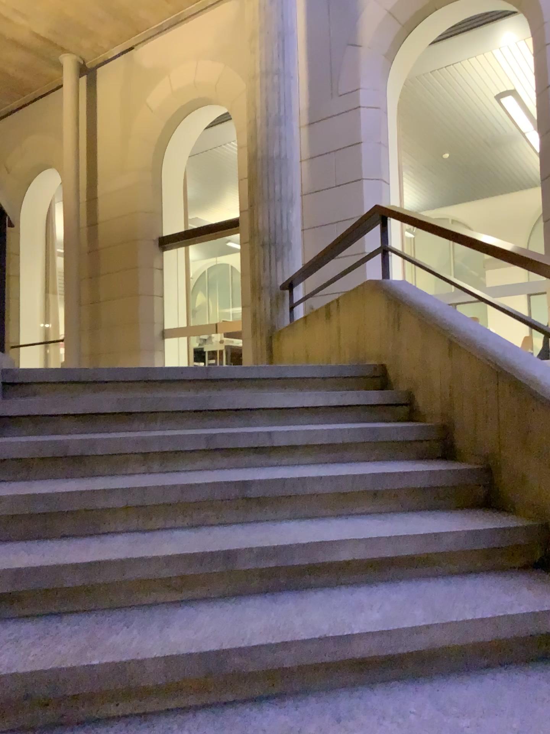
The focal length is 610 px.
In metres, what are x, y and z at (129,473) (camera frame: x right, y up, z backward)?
(-0.53, -0.42, -2.24)

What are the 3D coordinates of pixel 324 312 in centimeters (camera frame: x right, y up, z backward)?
(36, 34, -442)

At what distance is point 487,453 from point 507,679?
978 mm

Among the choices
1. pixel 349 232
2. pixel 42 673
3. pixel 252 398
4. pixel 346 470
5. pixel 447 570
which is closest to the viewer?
pixel 42 673

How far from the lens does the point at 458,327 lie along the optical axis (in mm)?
2686

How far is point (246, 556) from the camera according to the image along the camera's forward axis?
185 centimetres

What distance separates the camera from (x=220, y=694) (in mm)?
1497

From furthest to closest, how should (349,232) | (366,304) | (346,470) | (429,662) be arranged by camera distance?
(349,232)
(366,304)
(346,470)
(429,662)

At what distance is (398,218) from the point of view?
3.25 metres

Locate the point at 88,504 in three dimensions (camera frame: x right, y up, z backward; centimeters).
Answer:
(-62, -49, -205)

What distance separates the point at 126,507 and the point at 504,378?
57.0 inches

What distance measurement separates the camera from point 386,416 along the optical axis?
2910 mm

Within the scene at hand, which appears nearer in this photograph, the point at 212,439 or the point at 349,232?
the point at 212,439

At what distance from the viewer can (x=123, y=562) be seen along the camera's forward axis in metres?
1.76

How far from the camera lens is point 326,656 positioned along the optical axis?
1.55 metres

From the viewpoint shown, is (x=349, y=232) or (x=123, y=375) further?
(x=349, y=232)

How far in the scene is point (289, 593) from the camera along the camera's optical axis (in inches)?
70.6

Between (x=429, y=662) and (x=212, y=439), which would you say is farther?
(x=212, y=439)

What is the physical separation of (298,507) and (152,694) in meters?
0.88

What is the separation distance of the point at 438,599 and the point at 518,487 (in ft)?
2.16

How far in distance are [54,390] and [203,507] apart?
1089 mm

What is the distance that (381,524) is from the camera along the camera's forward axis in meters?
1.99

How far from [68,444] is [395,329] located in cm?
175
